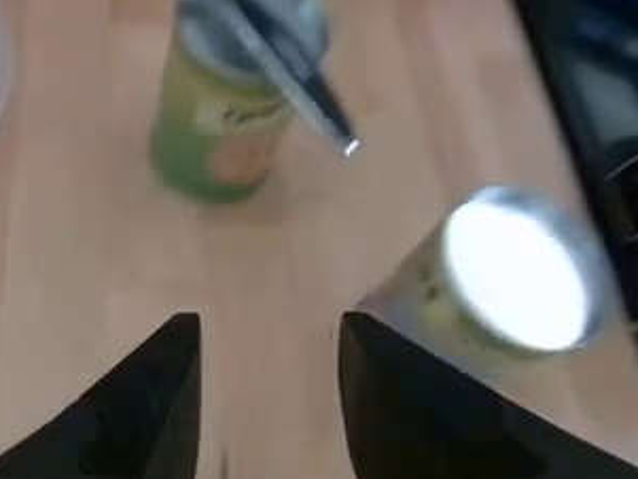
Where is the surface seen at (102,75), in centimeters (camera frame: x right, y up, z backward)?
(-12.1, 9.2, -36.9)

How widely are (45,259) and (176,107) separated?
95mm

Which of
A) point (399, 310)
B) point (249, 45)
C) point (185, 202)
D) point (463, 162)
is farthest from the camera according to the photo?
point (463, 162)

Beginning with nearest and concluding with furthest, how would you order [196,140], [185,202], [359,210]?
1. [196,140]
2. [185,202]
3. [359,210]

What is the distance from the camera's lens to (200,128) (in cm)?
30.5

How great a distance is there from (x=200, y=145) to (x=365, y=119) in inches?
5.22

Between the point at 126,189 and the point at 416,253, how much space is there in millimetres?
149

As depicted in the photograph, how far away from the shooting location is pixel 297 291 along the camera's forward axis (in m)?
0.345

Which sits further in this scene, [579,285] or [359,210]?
[359,210]

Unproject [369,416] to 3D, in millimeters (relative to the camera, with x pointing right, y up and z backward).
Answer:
(6, -23, -93)

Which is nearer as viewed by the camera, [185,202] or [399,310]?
[399,310]

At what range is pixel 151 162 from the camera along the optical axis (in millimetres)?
352

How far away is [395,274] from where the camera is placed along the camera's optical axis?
11.91 inches

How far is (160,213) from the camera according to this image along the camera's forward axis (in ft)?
1.117

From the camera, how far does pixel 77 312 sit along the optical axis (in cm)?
30.3

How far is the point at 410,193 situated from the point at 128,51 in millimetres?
181

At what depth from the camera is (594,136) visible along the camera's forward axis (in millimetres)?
459

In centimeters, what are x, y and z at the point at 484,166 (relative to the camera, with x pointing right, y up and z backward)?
(9.5, 4.4, -42.7)

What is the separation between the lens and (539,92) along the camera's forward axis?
47.5 centimetres

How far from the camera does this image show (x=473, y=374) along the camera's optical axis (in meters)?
0.279

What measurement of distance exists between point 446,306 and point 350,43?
23.4 centimetres

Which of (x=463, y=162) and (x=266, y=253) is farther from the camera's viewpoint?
(x=463, y=162)

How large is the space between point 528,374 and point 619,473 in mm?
313
